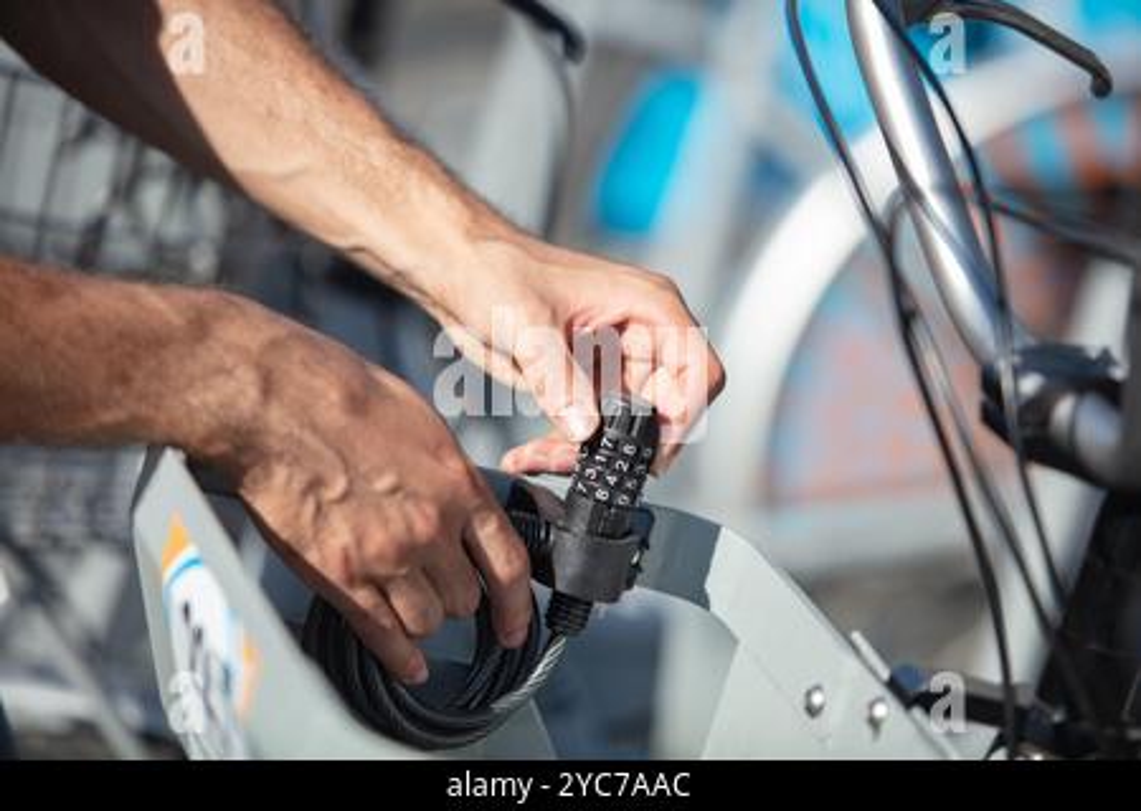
Say the depth of the white sticker at column 204, row 655. [centimeters] Digits only. 145
How far away does the black metal cable at column 417, row 710 sit from the point where this was shot? [centimeters] Digits only. 154
